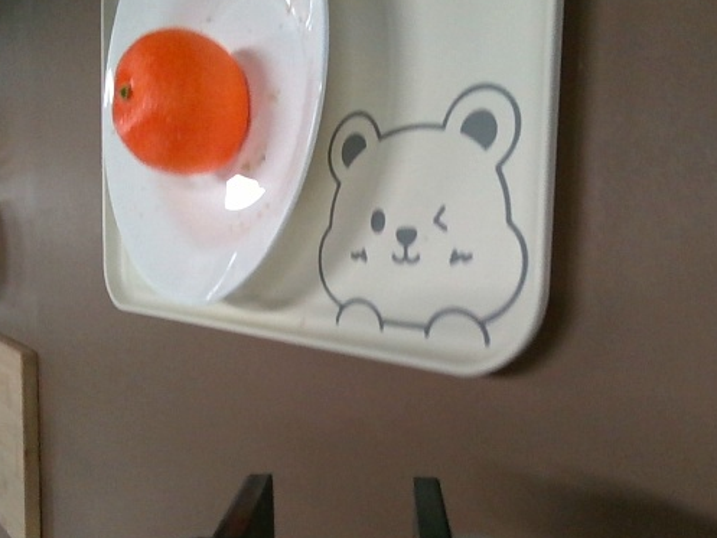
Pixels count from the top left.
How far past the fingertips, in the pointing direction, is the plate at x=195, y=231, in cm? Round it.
22
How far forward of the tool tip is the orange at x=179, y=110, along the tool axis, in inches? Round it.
5
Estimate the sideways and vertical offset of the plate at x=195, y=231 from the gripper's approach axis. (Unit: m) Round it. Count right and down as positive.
-0.11, -0.08
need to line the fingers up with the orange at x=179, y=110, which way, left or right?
left
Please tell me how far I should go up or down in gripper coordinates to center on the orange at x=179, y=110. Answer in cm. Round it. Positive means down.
-14
